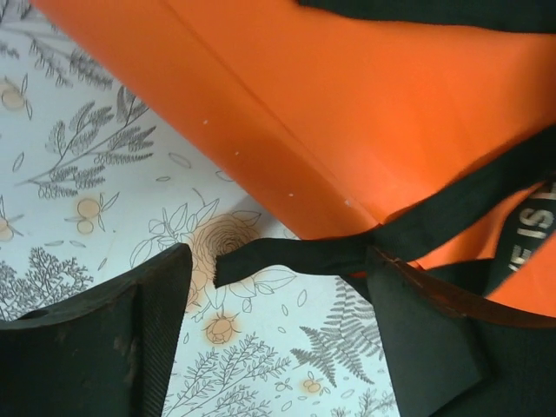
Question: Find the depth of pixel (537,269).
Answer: About 0.173 m.

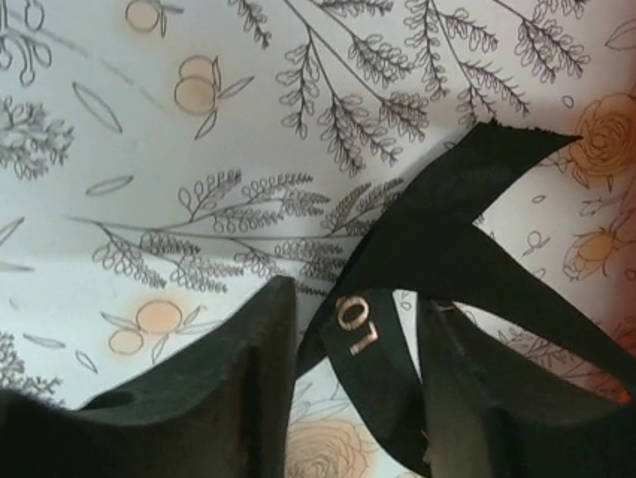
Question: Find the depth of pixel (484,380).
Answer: About 0.082 m.

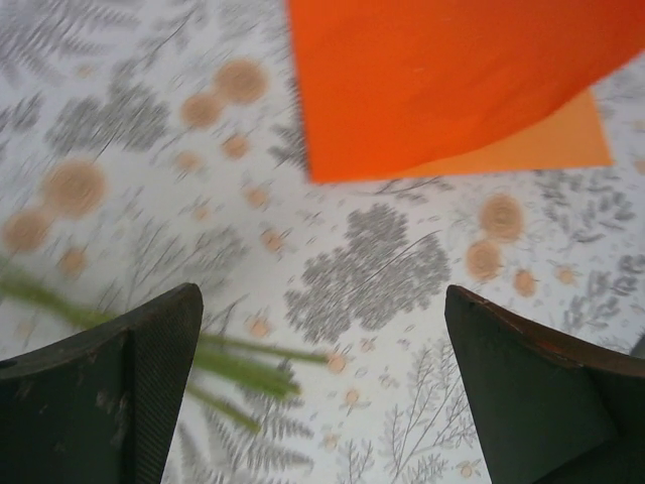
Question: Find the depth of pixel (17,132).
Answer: About 0.277 m.

